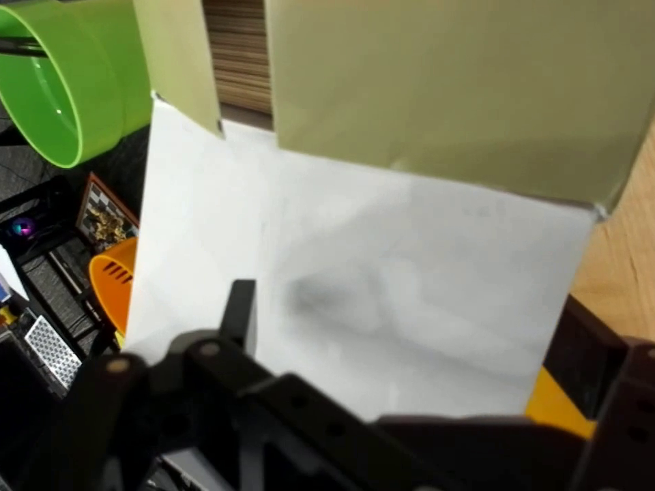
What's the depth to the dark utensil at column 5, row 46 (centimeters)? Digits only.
26.9

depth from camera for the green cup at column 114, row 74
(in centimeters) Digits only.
25.7

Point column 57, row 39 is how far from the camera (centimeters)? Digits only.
23.4

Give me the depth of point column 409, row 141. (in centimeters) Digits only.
12.3

